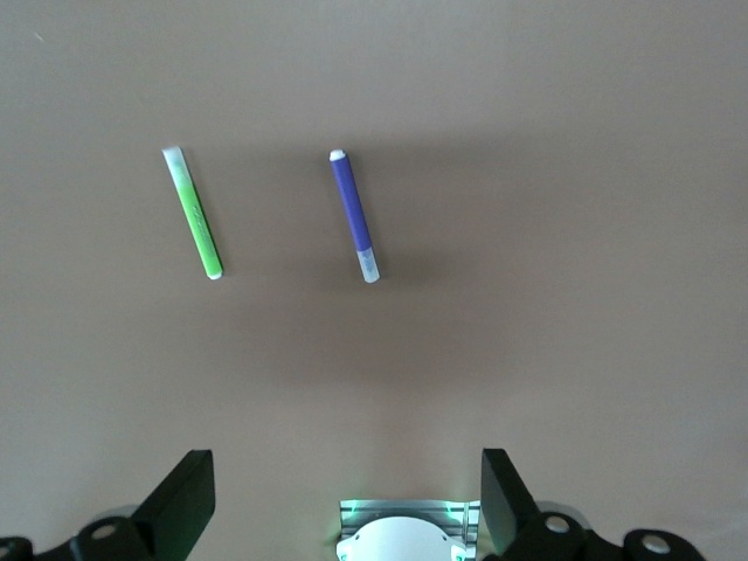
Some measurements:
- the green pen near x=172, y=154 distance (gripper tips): 352 mm.
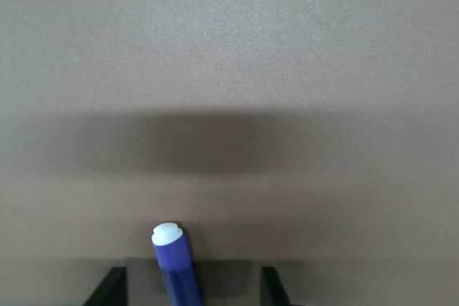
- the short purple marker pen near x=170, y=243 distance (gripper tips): 35 mm.
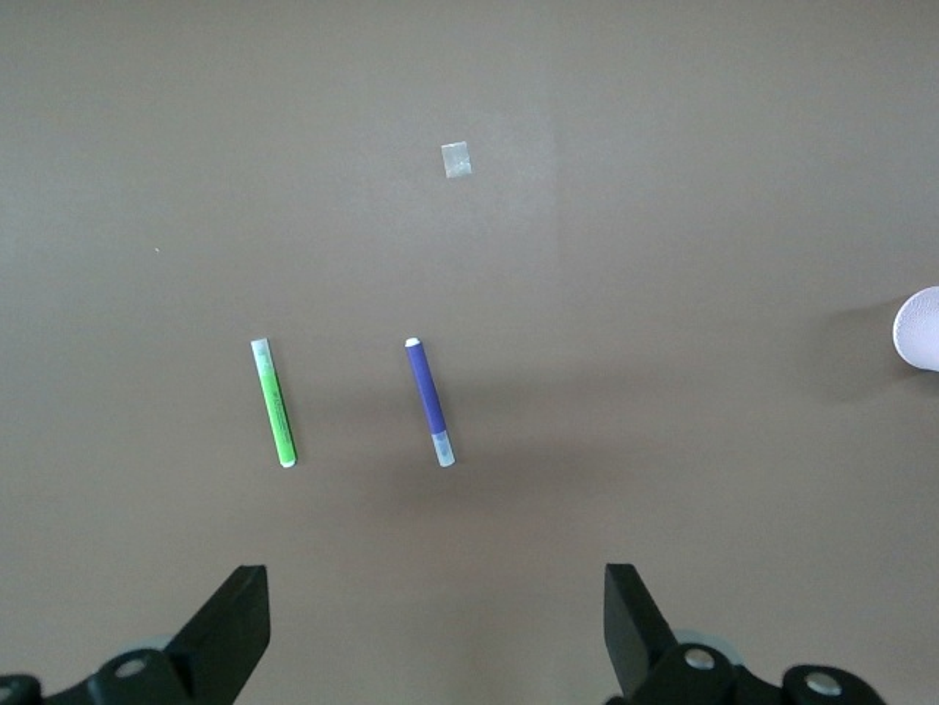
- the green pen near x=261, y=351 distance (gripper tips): 445 mm.
